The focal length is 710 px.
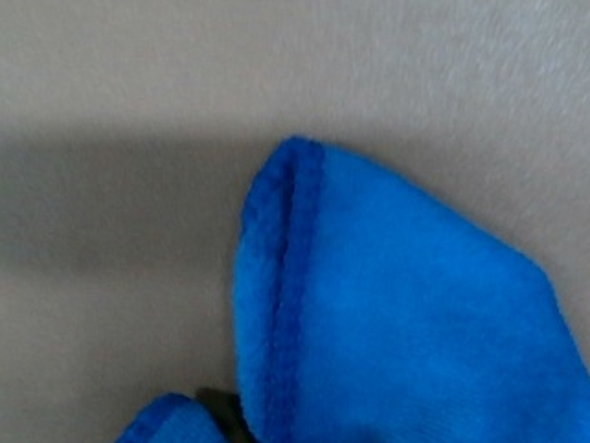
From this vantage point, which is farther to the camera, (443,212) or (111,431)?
(111,431)

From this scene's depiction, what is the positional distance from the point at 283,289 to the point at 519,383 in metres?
0.05

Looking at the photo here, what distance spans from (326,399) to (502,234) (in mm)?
53

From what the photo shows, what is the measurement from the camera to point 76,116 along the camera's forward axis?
0.16m

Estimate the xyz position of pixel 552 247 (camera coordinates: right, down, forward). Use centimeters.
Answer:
(5.6, 0.6, 15.2)

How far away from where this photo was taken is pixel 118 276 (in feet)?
0.53

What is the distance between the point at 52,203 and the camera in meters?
0.16

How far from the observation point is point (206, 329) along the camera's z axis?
0.16 m

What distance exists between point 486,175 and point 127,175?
0.253ft

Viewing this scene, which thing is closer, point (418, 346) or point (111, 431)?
point (418, 346)

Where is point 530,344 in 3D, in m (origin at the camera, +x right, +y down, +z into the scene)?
(0.047, 0.024, 0.136)

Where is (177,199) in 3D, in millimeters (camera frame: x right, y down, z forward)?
(-25, -4, 158)

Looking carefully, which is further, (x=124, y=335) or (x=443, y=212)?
(x=124, y=335)

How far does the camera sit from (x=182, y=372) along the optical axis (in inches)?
6.44

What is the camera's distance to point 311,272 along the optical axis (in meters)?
0.14

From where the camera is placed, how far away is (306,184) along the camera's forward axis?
14.0cm

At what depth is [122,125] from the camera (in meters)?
0.16

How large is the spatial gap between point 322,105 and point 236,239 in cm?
3.4

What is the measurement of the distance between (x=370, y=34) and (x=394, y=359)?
0.219 feet

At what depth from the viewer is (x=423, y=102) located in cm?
15.1
